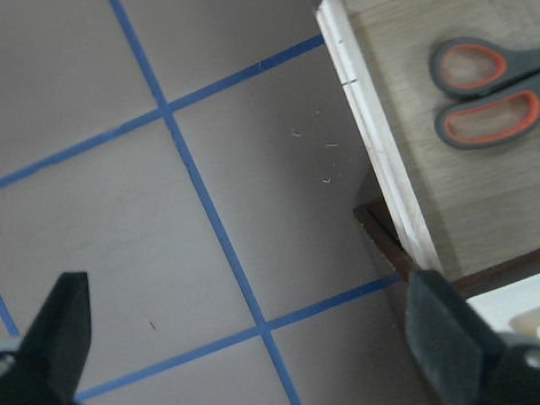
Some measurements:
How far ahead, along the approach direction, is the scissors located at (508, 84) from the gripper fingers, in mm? 210 mm.
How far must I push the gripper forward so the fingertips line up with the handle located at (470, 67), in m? 0.211 m.
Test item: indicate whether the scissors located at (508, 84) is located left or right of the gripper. Right.
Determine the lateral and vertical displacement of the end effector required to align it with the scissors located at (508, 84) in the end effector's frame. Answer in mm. Right: 195 mm / up: 68 mm.
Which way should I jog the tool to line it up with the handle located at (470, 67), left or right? Right.
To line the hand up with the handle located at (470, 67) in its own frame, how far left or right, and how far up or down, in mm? Right: 169 mm / up: 79 mm.
